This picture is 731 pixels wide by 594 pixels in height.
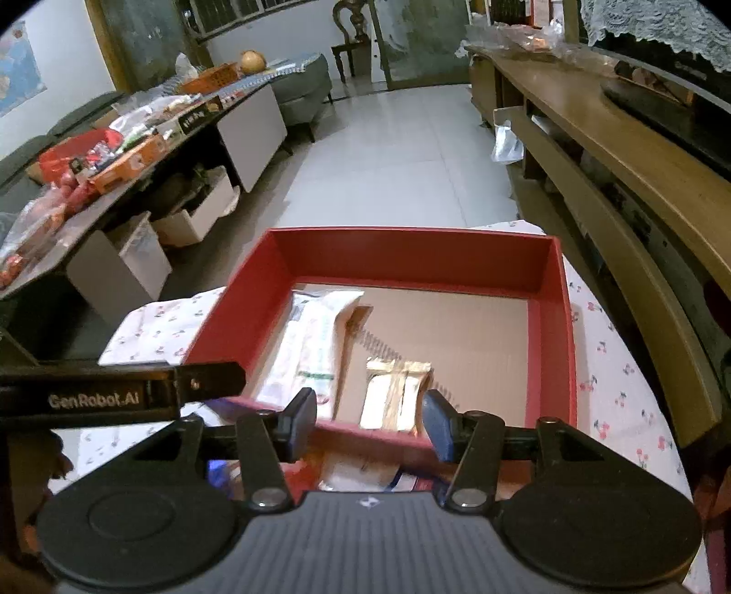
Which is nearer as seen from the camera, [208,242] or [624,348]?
[624,348]

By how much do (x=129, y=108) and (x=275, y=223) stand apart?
4.658 ft

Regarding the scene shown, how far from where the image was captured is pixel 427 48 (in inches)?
73.07

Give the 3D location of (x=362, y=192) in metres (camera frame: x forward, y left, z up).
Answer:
(1.060, 0.022, 0.415)

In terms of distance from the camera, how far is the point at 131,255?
0.57m

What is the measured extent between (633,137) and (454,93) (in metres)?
1.92

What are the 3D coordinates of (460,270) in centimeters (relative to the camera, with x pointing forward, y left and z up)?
(30.9, -8.5, 4.6)

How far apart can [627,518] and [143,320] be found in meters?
0.49

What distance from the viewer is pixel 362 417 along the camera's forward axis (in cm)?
26.0

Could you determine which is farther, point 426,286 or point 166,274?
point 166,274

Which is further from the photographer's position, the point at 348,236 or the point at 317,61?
the point at 317,61

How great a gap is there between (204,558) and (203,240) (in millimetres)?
935

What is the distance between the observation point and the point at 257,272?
1.074 ft

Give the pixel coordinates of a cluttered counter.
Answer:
(114,151)

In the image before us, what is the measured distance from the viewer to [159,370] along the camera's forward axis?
0.353ft

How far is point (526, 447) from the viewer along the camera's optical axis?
3.19 inches

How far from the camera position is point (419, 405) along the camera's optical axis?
0.26 metres

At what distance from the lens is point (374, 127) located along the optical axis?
4.916ft
